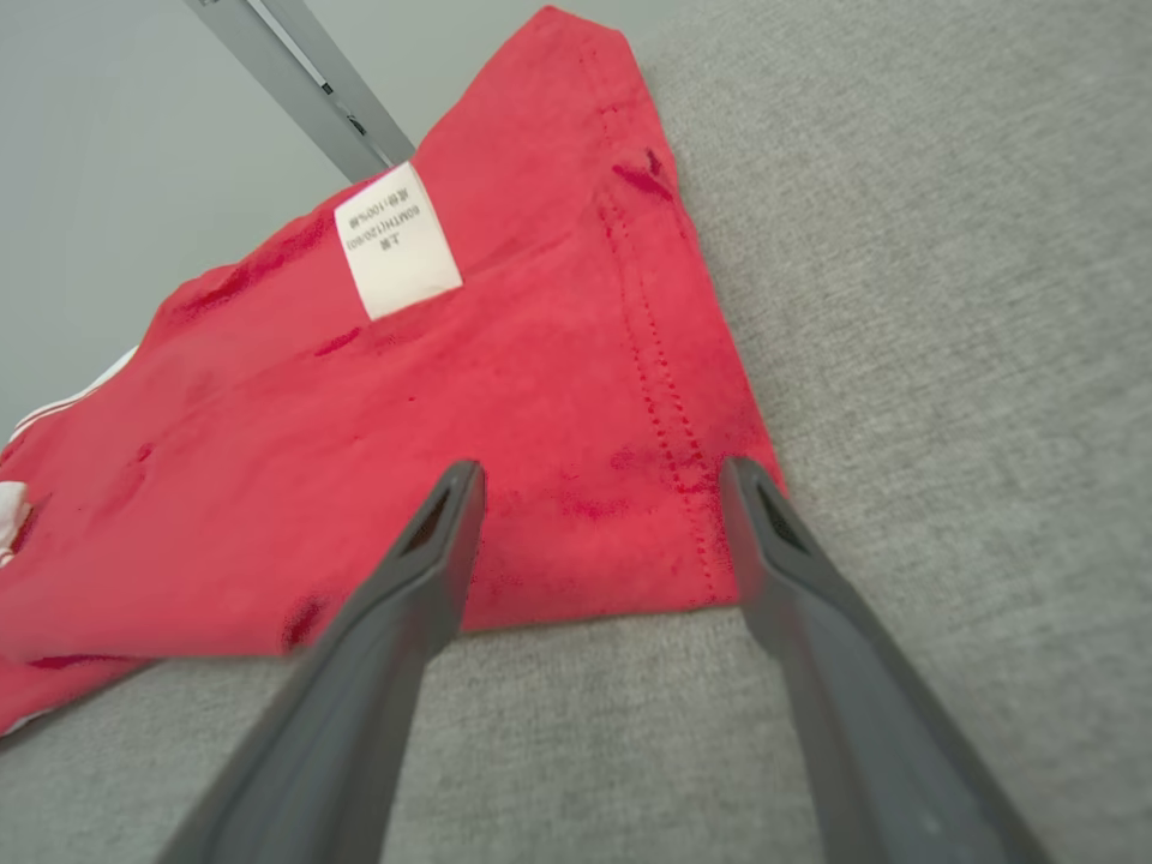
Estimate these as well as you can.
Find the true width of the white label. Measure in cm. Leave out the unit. 2.7
